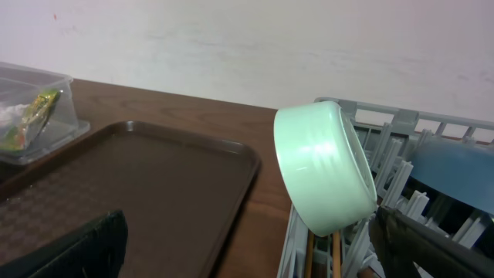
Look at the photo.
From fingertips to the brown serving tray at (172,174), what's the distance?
approximately 30.5 centimetres

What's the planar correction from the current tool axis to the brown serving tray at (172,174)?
left by 11.1 centimetres, down by 13.7 centimetres

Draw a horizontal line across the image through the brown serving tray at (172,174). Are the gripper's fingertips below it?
yes

